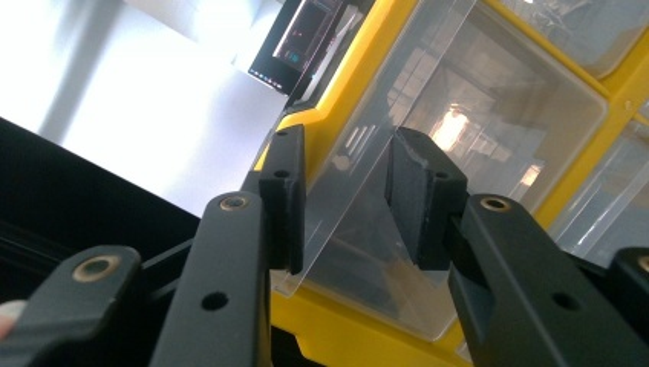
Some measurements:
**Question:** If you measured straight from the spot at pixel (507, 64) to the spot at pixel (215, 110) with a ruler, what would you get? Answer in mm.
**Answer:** 1326

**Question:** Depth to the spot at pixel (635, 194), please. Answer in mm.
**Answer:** 135

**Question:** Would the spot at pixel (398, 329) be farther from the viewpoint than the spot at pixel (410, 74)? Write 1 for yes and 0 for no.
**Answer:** 1

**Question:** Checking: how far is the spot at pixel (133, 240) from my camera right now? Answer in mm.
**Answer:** 1039

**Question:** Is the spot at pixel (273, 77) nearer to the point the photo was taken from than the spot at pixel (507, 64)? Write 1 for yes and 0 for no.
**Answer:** 0

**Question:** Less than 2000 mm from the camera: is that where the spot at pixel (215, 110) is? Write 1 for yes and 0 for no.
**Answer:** 1

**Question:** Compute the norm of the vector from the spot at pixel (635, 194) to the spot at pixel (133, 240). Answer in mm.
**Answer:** 1173

